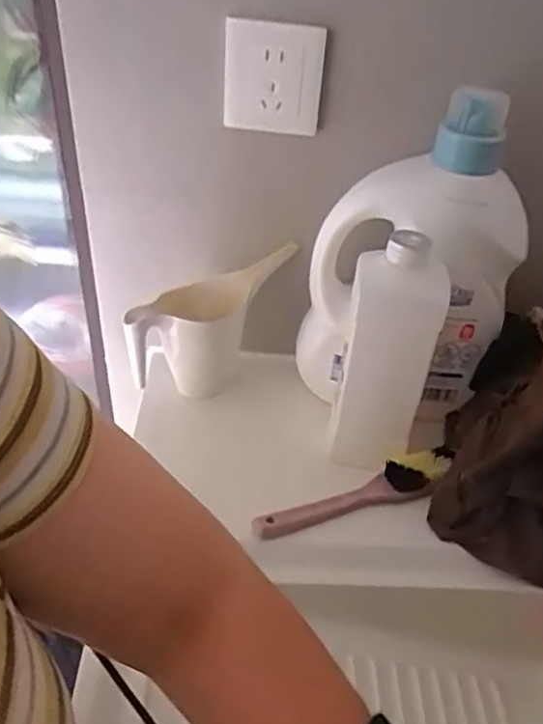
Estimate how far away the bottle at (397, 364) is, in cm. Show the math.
Edges: (411, 231), (371, 469)
True size ≈ 22.4 cm
Size in pixels = √((411 - 371)² + (469 - 231)²) = 241 px
Focal length ≈ 650 px
Distance = focal length · true size / size in pixels = 650 · 22.4 / 241 = 60.4 cm
